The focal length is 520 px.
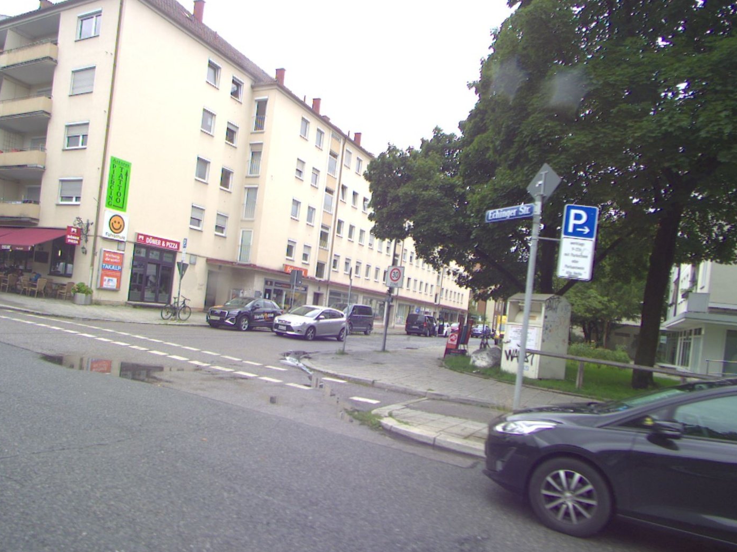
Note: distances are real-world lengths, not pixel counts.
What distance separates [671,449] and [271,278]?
31.3 metres

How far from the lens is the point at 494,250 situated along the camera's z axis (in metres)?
18.2

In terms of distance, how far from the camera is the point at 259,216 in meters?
32.8

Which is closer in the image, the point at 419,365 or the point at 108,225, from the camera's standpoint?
the point at 419,365

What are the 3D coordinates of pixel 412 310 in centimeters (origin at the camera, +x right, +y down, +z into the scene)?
(487, 373, 5943)

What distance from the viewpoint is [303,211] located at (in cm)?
3701

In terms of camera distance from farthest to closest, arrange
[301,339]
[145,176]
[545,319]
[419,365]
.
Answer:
[145,176] → [301,339] → [419,365] → [545,319]

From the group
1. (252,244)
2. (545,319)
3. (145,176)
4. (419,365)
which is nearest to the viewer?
(545,319)

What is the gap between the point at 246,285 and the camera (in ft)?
108

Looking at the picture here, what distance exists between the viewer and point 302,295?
38.6 m

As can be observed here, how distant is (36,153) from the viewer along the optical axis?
26.6 meters

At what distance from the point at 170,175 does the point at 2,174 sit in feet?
33.3

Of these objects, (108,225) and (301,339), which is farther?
(108,225)

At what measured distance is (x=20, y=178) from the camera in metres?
29.3

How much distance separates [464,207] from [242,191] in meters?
19.8

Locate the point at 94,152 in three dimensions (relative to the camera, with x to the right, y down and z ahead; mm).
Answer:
(-13474, -5848, 25169)

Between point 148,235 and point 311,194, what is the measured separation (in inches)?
543

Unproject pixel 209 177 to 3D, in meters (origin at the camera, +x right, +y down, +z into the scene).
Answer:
(-9.47, -5.67, 30.93)

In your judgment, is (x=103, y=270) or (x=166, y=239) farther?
(x=166, y=239)

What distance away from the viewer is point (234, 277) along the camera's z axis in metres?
33.2

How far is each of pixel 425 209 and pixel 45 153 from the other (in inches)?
873

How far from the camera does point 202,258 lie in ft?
101

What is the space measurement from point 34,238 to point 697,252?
28301 millimetres
